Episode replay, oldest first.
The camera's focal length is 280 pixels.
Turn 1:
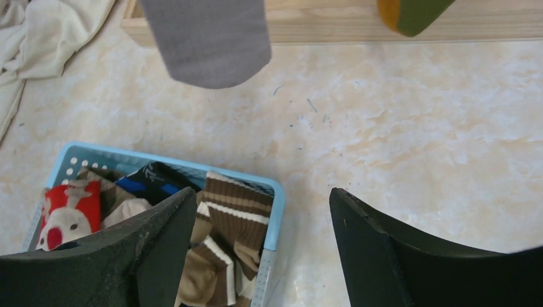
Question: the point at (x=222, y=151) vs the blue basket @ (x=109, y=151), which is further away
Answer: point at (x=222, y=151)

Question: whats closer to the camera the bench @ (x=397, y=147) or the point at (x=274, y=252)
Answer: point at (x=274, y=252)

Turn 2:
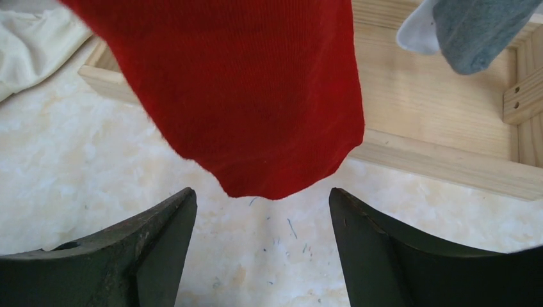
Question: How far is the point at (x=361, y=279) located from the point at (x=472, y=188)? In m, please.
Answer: 0.300

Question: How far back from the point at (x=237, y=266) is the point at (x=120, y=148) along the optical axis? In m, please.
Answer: 0.064

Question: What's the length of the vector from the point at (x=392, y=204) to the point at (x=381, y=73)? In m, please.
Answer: 0.185

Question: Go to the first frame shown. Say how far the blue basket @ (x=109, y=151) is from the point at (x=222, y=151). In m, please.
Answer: 0.138

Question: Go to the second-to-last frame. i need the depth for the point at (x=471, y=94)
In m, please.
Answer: 0.328

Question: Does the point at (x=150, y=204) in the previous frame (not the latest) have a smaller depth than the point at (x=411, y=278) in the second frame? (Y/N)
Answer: N.

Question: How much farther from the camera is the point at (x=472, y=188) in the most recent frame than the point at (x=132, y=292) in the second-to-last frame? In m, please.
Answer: 0.243

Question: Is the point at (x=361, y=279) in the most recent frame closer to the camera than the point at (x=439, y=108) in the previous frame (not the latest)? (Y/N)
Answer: Y.

